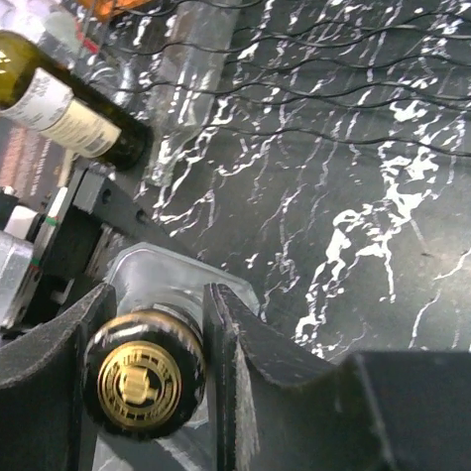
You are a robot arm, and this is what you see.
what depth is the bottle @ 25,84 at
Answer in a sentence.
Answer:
Along the camera's viewing axis, the bottle @ 25,84 is 39.6 cm out.
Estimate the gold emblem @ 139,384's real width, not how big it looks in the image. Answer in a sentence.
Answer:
The gold emblem @ 139,384 is roughly 1.9 cm across.
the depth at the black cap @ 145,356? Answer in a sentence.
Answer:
The black cap @ 145,356 appears at a camera distance of 9.9 cm.
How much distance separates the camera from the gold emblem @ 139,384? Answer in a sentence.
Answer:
From the lens, the gold emblem @ 139,384 is about 9.8 cm away.
